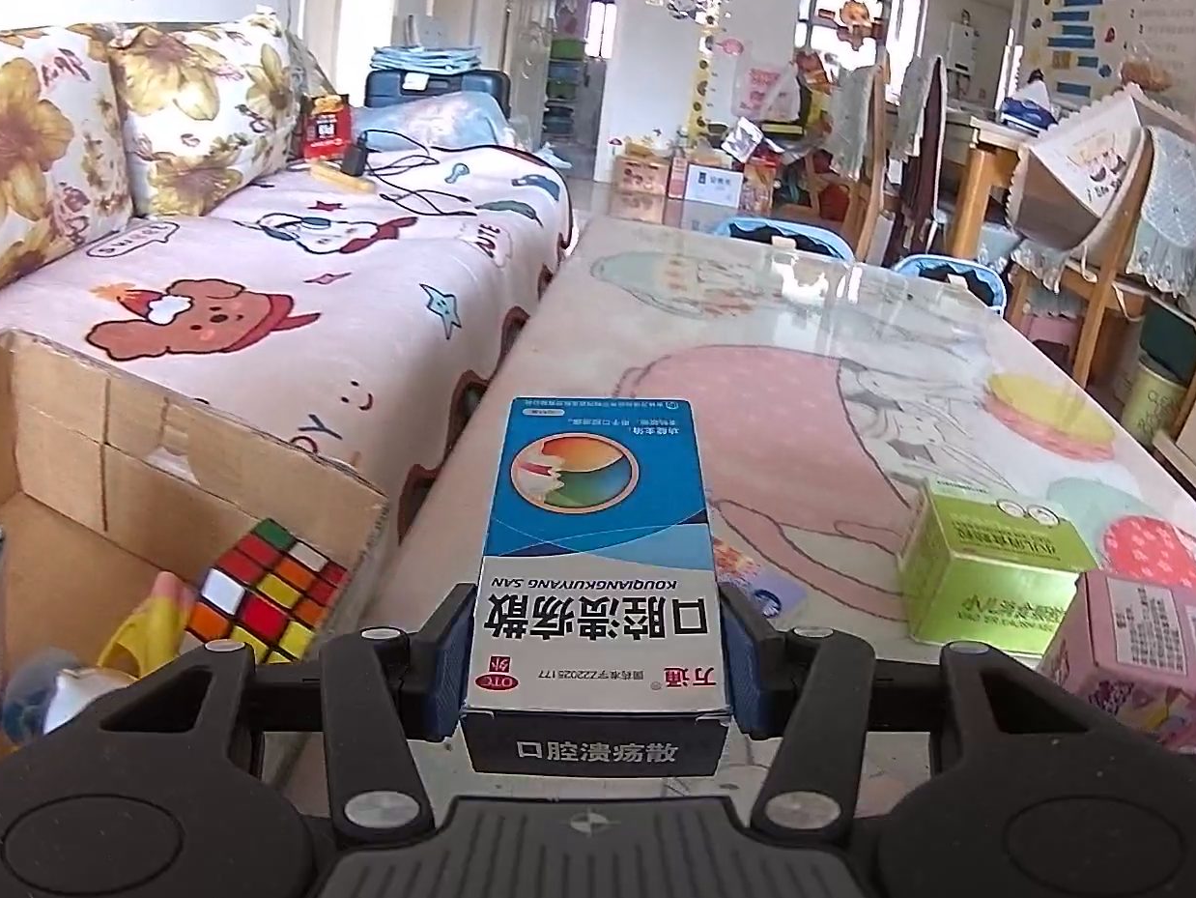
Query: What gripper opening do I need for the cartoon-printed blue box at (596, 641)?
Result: Close to 43mm.
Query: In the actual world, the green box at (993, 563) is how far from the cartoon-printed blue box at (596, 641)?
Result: It's about 205mm.
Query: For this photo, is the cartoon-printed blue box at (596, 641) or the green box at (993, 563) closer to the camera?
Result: Pretty sure it's the cartoon-printed blue box.
